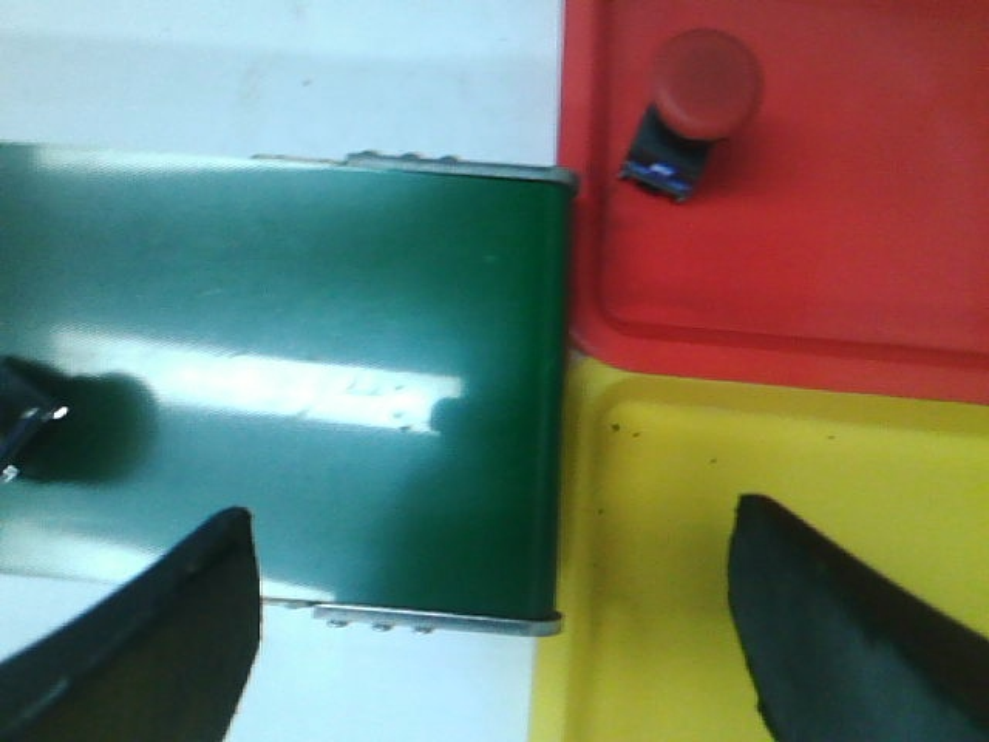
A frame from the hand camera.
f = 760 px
**Because of the red tray seen at (822, 263), which side of the frame is the safe lane, left or right?**
left

**Answer true or false: in the wrist camera view, the gripper is to the right of the red button seen at (708, 76).**
false

